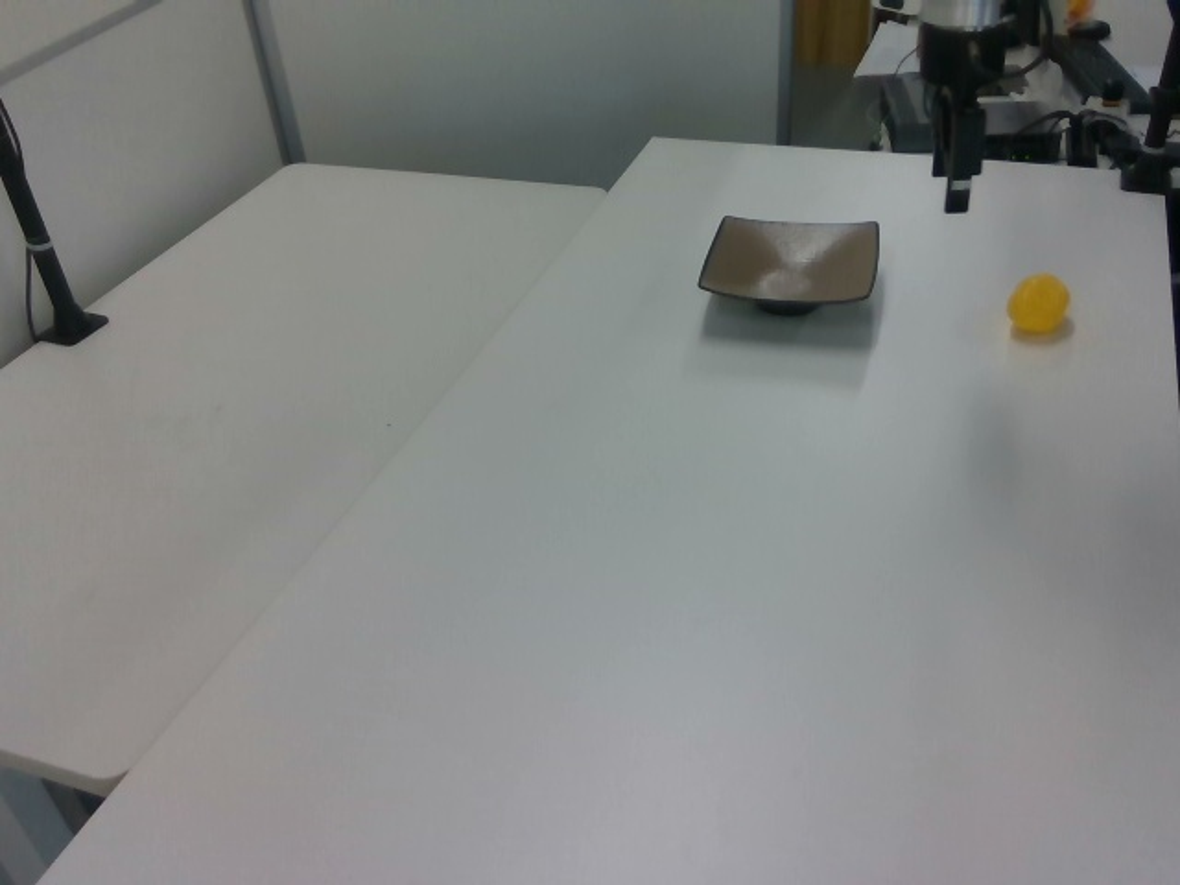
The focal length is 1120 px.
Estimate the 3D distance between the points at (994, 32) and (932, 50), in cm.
5.6
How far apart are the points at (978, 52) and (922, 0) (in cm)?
6.7
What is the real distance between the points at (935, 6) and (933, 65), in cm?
5.4
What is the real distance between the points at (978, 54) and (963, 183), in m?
0.114
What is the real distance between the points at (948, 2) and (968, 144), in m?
0.123
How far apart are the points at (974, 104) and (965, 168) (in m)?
0.059
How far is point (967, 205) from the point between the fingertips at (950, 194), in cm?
5.1
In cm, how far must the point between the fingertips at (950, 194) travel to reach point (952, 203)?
5.9
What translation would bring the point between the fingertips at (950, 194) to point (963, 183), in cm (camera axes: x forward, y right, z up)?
-6.5, -0.9, -0.4
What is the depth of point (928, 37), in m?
1.014
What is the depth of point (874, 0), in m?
1.048
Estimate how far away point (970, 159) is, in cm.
103.9
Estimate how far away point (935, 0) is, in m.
0.982
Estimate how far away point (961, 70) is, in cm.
100.7
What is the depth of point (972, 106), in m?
1.021
